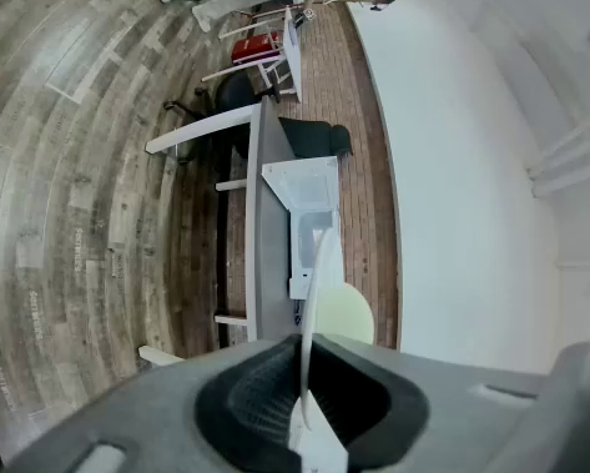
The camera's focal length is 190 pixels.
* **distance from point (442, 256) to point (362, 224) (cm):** 62.0
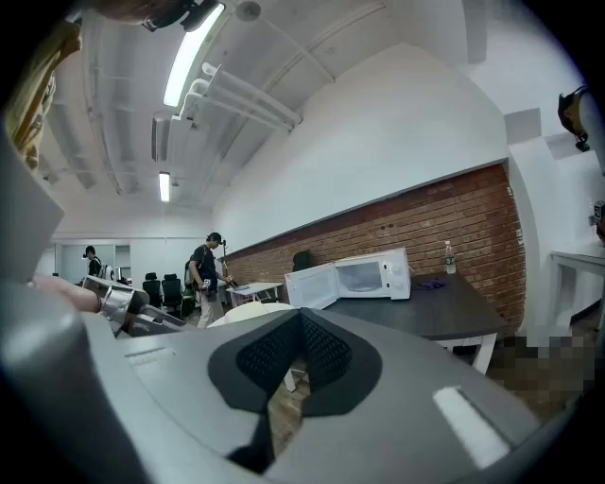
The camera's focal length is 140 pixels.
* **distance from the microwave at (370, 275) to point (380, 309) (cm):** 42.5
